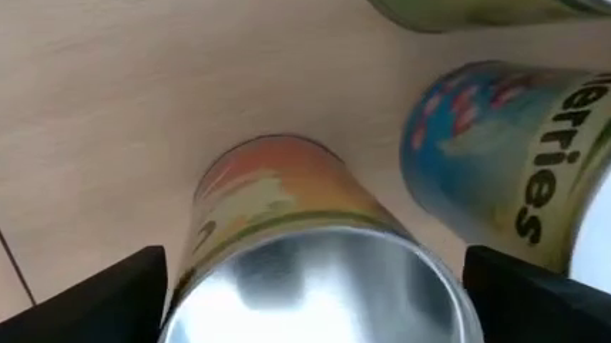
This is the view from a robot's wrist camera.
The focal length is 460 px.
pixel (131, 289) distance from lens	8.1 centimetres
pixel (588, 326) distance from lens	7.2 centimetres
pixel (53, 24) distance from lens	15.4 centimetres
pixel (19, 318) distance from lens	6.5 centimetres
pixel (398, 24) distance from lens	17.1 centimetres
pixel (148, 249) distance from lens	9.9 centimetres
